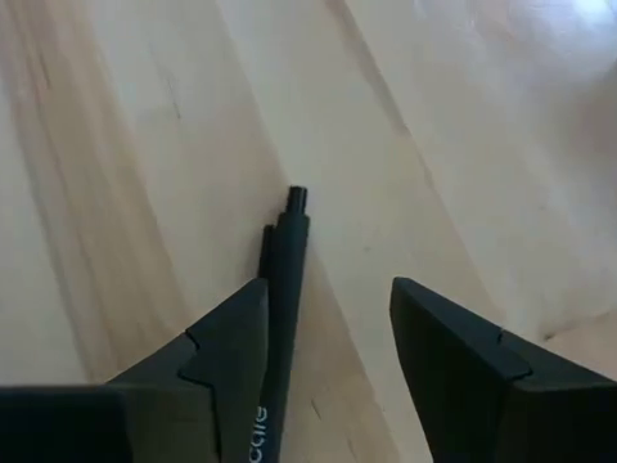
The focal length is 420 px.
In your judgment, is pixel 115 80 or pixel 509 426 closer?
pixel 509 426

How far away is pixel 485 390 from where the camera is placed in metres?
0.06

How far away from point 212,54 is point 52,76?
2.18 inches

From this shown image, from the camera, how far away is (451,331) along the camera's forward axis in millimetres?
75

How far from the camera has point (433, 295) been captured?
94 mm

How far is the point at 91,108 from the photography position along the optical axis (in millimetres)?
139

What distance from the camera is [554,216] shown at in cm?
14.3

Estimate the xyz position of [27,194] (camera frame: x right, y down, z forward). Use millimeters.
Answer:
(-89, -12, 129)

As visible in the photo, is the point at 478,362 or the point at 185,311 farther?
the point at 185,311

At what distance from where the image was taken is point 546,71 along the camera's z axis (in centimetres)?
15.8

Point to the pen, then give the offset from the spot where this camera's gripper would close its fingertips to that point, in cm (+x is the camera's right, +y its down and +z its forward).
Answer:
(280,309), offset (-1.6, 0.4, 1.1)

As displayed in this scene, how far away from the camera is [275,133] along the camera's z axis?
0.14 meters

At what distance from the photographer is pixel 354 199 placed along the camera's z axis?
5.43 inches

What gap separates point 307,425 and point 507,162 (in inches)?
4.30

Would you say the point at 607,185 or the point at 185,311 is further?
the point at 607,185

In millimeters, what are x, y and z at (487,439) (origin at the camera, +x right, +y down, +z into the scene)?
(28, 32, 64)

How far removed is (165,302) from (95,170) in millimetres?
49

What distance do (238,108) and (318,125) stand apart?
2.8 cm
